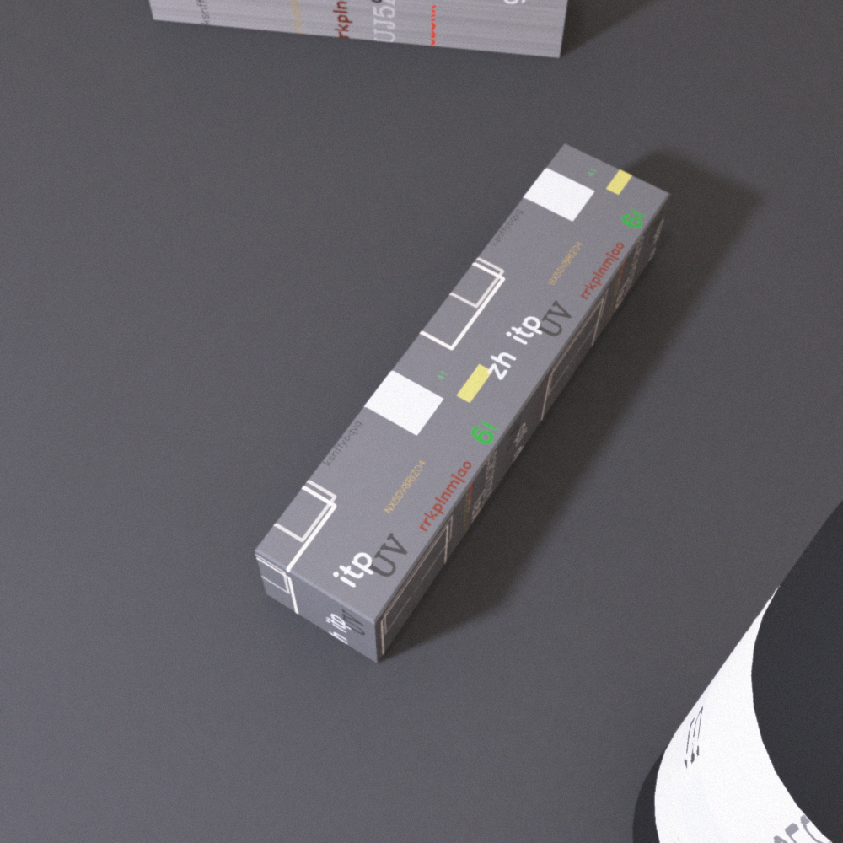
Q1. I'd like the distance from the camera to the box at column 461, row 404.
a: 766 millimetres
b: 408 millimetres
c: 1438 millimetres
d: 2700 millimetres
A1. b

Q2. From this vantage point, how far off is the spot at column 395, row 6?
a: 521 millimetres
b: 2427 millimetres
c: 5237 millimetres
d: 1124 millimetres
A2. a

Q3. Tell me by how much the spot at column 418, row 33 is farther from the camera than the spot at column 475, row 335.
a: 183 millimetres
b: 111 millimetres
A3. b

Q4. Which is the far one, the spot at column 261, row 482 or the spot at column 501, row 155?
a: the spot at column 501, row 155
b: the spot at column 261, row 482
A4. a

